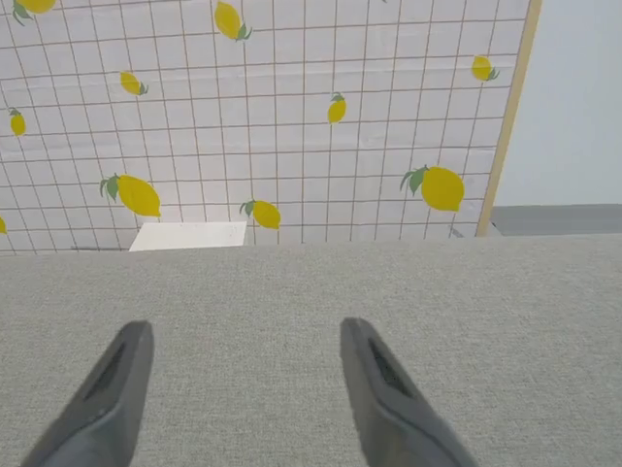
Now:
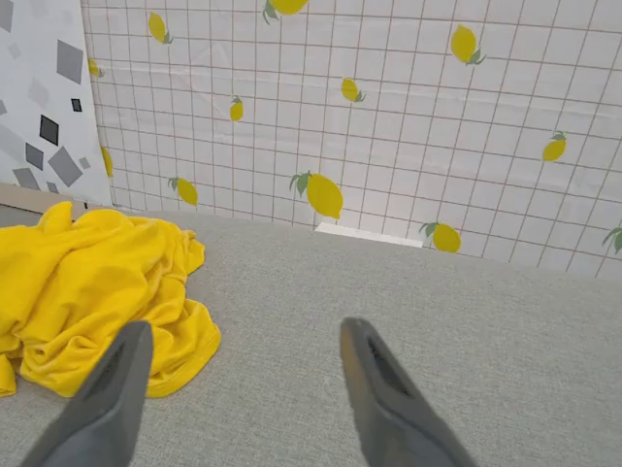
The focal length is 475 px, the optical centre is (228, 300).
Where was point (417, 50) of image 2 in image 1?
[185, 32]
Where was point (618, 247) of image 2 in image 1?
[413, 189]
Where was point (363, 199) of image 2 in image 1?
[178, 192]
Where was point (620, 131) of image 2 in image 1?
[388, 82]
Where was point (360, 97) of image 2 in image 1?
[143, 89]
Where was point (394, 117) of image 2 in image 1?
[183, 105]
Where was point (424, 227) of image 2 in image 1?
[243, 207]
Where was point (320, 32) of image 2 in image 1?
[81, 27]
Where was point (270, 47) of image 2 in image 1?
[33, 50]
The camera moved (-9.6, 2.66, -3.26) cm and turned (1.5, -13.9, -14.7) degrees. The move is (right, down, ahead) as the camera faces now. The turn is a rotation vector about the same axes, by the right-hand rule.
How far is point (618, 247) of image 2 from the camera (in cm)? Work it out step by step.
Same point in image 1: (413, 189)
Lens distortion: too large to triangulate
Depth ~ 80.9 cm
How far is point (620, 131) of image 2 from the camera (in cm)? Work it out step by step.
Same point in image 1: (388, 82)
Lens distortion: too large to triangulate
Depth ~ 72.8 cm
